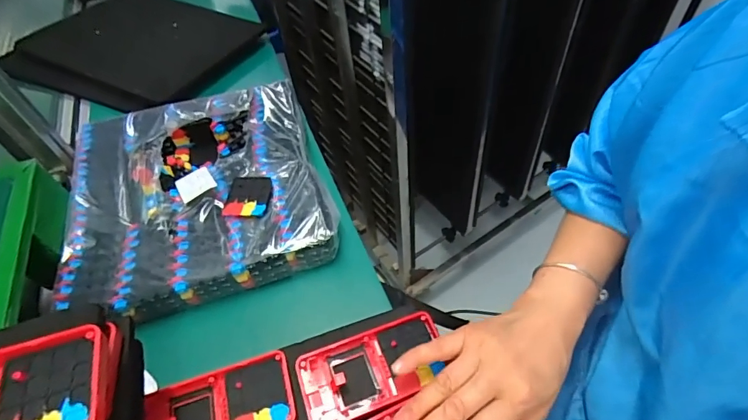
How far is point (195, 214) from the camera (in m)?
0.47
